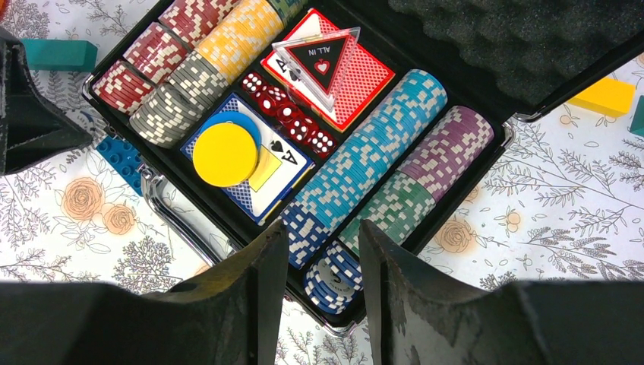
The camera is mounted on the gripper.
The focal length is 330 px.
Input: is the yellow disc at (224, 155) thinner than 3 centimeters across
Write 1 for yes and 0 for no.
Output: 0
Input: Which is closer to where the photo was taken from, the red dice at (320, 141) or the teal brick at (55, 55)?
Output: the red dice
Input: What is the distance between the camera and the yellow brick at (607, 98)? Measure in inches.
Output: approx. 10.7 inches
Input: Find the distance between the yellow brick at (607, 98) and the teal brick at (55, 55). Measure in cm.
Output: approx. 49.0 centimeters
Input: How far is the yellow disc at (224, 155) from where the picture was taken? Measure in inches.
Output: approx. 9.9 inches
